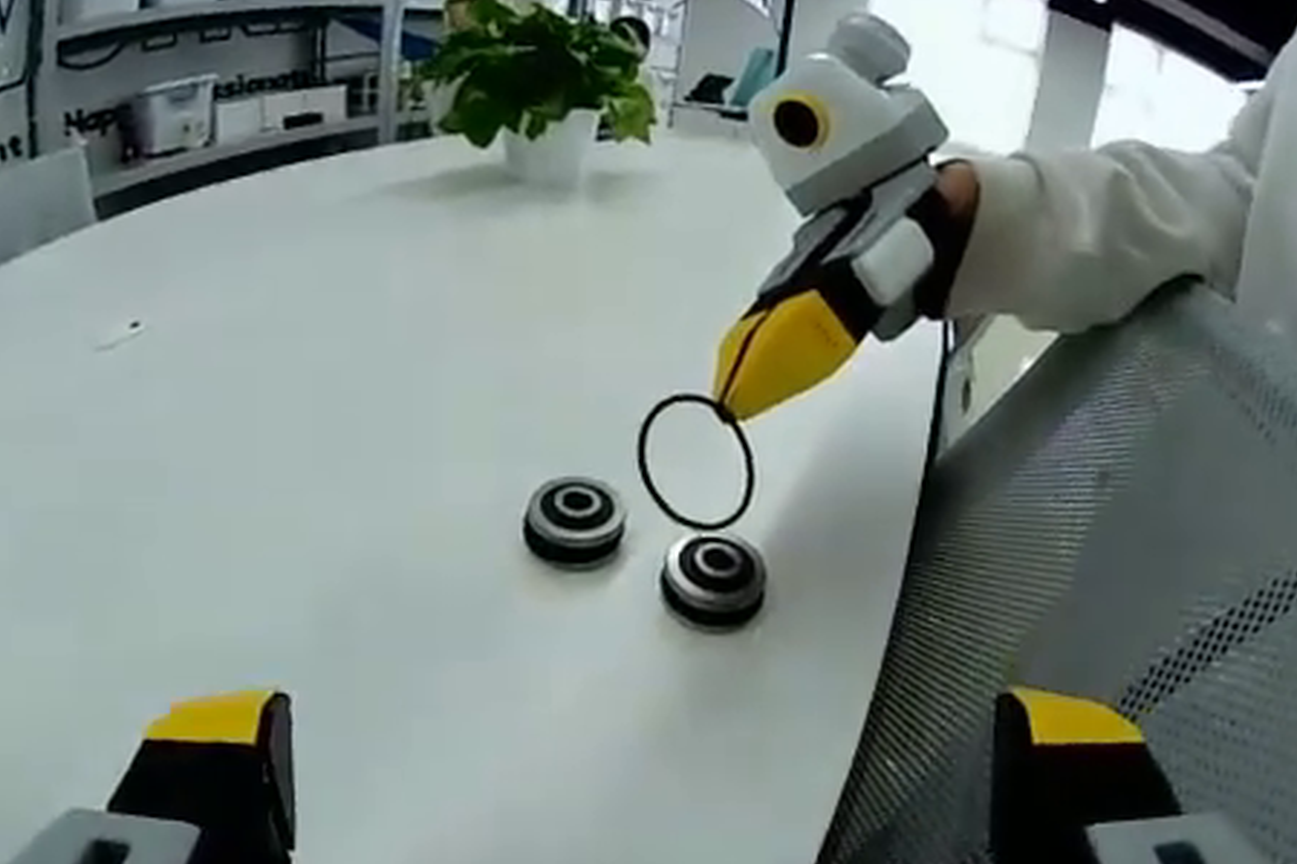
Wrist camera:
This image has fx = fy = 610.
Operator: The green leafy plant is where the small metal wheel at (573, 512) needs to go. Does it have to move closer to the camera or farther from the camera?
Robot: farther
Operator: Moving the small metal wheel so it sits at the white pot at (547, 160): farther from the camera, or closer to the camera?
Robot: farther
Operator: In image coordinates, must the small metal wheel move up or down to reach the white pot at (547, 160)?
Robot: up
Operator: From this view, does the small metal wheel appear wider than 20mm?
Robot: Yes
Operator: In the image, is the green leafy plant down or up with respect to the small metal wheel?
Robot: up
